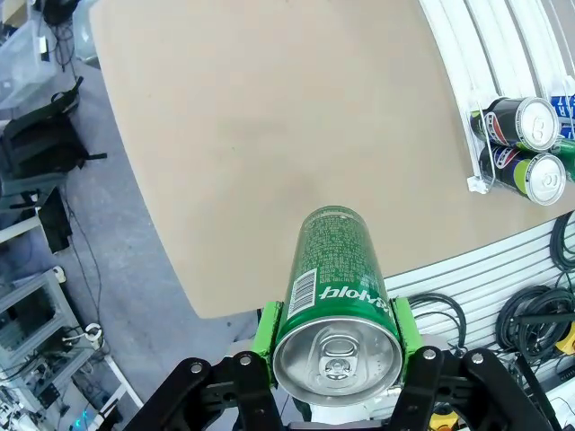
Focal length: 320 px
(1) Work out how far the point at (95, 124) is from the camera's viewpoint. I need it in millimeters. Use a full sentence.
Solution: From where the picture was taken, the point at (95, 124) is about 1360mm away.
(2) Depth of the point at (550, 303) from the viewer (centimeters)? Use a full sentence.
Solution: The estimated depth of the point at (550, 303) from the camera is 58.6cm.
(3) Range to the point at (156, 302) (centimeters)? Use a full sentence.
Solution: Along the camera's viewing axis, the point at (156, 302) is 162.3cm out.
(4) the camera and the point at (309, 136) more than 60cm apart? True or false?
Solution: False.
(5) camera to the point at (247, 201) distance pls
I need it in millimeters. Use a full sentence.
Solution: The camera sees the point at (247, 201) at a depth of 467mm.
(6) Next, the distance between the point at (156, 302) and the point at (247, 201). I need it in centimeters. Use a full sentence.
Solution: The distance from the point at (156, 302) to the point at (247, 201) is 140.2cm.
